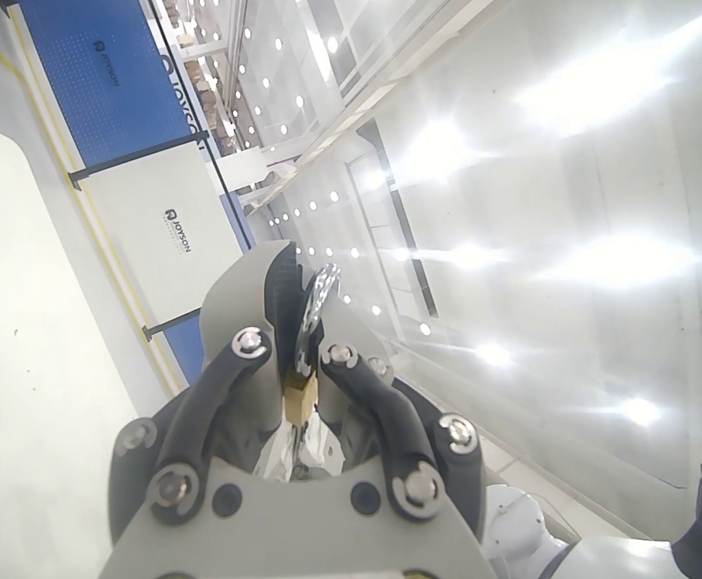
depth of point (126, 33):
226 cm
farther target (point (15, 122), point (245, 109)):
point (245, 109)
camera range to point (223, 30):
560 cm
